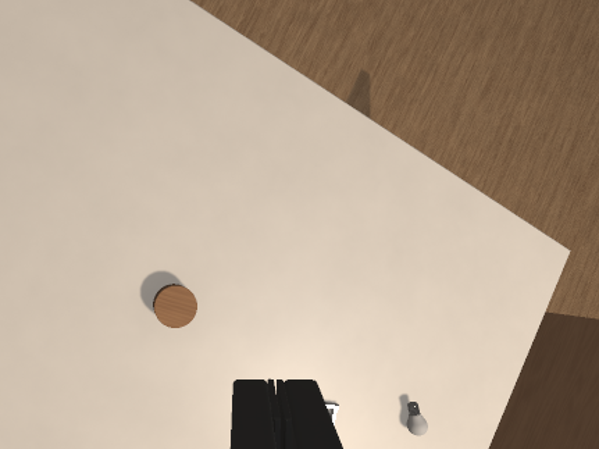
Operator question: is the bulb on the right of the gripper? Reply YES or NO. YES
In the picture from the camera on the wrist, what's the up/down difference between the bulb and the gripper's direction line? 191 millimeters down
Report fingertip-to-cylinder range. about 281 millimeters
